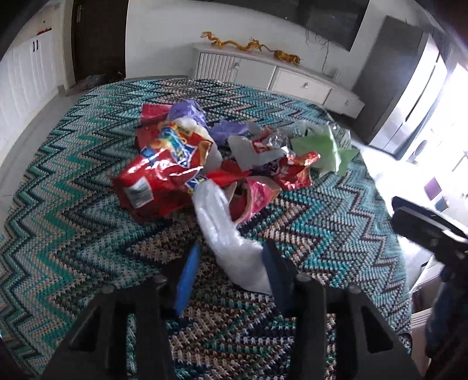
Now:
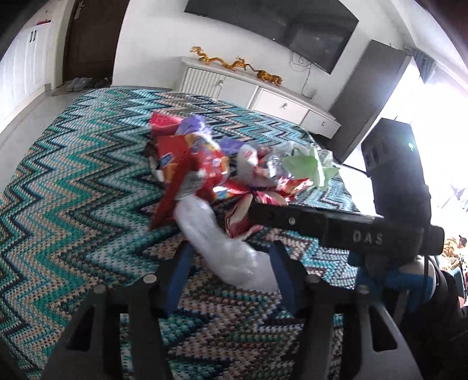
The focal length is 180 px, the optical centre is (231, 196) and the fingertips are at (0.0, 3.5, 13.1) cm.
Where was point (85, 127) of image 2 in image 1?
[84, 127]
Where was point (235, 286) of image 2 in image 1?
[221, 288]
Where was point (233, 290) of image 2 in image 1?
[217, 294]
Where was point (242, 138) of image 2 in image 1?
[248, 120]
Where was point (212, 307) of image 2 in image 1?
[191, 311]
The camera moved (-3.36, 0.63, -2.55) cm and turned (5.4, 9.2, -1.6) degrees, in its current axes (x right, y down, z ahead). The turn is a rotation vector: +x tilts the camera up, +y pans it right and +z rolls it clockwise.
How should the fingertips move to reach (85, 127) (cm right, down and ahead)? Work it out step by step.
Match in image 1: (84, 127)
Lens distortion: too large to triangulate
Estimated depth ≈ 19.0 cm
Right of the camera ≈ -22.2 cm
Down from the camera ≈ -10.5 cm
Offset = (right, down, depth) - fingertips = (-22.2, -10.5, 19.0) - (0.0, 3.5, 13.1) = (-22.2, -14.0, 5.9) cm
Between the fingers? no
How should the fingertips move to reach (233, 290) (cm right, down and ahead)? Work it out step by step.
Match in image 1: (217, 294)
Lens distortion: significant, but it mostly cancels in the depth
Corrected for the turn = (217, 294) rotated by (-5.4, -9.2, 1.6) degrees = (182, 320)
Shift in x = 182 - 233 = -51 px
Pixels from centre = 182 - 231 = -49 px
Depth = (focal length × move right - pixels from centre × move ahead) / shift = (180 × (-3.36) - (-49) × (-2.55)) / (-51) = (-604.8 - 124.95) / (-51) = -729.75 / (-51) = 14.3 cm
Right of the camera ≈ 0.2 cm
Down from the camera ≈ 8.2 cm
Offset = (right, down, depth) - fingertips = (0.2, 8.2, 14.3) - (0.0, 3.5, 13.1) = (0.2, 4.7, 1.2) cm
Between the fingers? no
